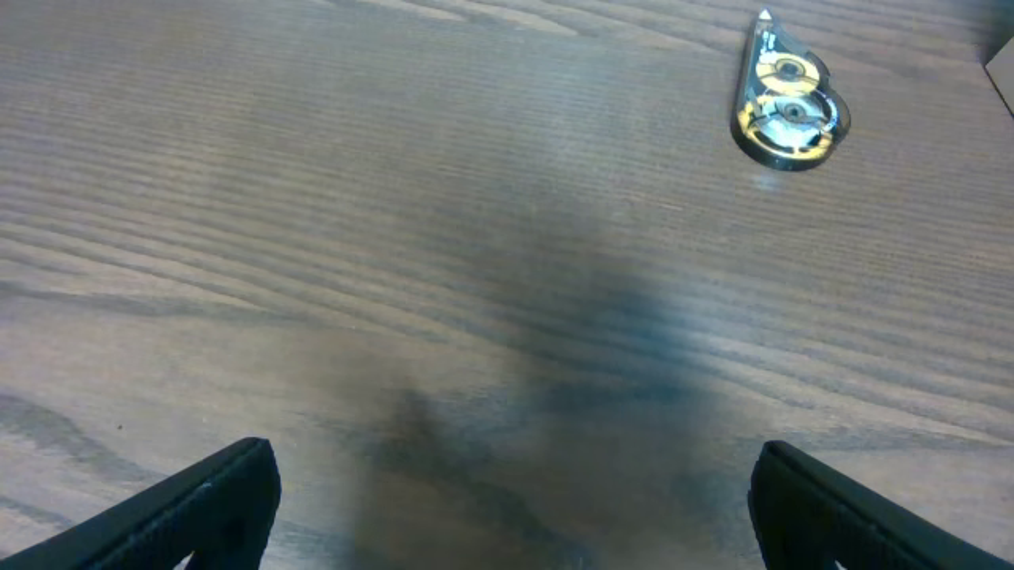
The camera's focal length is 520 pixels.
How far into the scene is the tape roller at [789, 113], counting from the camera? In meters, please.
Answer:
0.225 m
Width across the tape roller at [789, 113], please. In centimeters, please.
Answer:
5.6 cm
